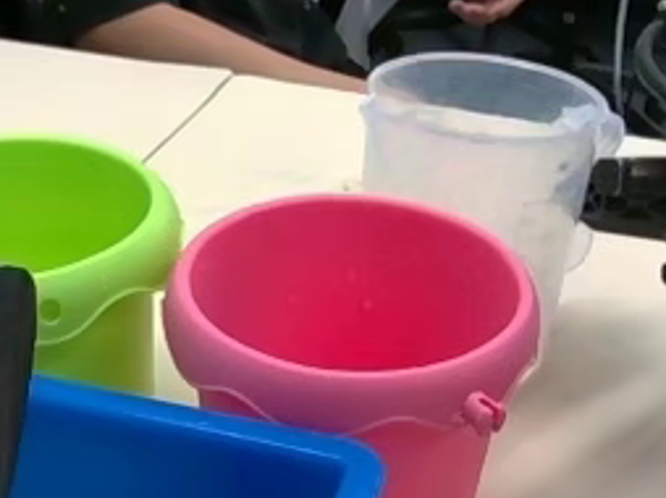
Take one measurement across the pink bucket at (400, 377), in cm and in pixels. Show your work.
True span ≈ 11.9 cm
Endpoints: (255, 208), (481, 471)
Span in the image = √((481 − 255)² + (471 − 208)²) = 347 px
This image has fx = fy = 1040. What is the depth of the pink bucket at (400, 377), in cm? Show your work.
Depth = focal length × true span / span in the image = 1040 × 11.9 / 347 = 35.7 cm
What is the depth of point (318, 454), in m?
0.275
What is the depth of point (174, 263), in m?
0.341
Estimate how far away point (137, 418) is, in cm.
28.5
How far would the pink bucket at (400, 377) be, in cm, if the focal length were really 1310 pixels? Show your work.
Depth = focal length × true span / span in the image = 1310 × 11.9 / 347 = 44.9 cm
